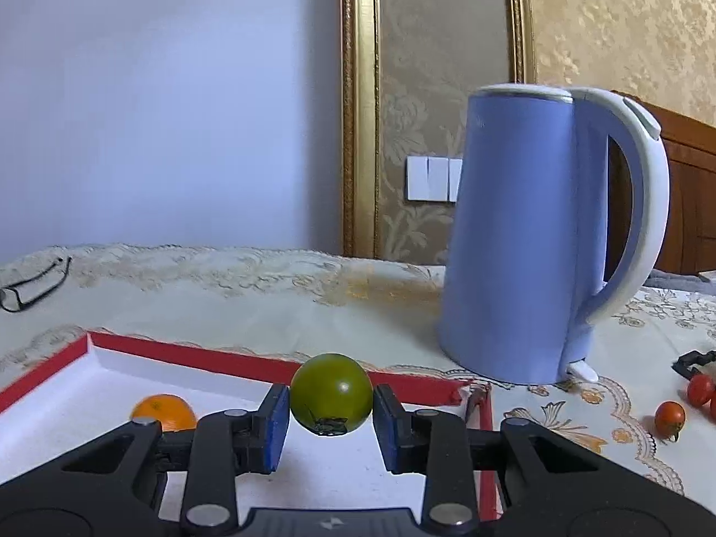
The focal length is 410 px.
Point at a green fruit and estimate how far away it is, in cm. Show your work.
Position in the image: (330, 391)
Edges: (331, 353), (331, 435)
Span in the image = 435 - 353 = 82 px
Real span ≈ 2.8 cm
Depth = focal length · real span / span in the image = 410 · 2.8 / 82 = 14.0 cm
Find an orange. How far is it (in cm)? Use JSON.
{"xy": [173, 413], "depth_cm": 22.1}
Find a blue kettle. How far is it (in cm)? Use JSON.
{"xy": [527, 296], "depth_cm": 28.1}
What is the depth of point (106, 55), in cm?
79.5
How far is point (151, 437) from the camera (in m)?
0.08
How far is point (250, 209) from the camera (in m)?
0.93
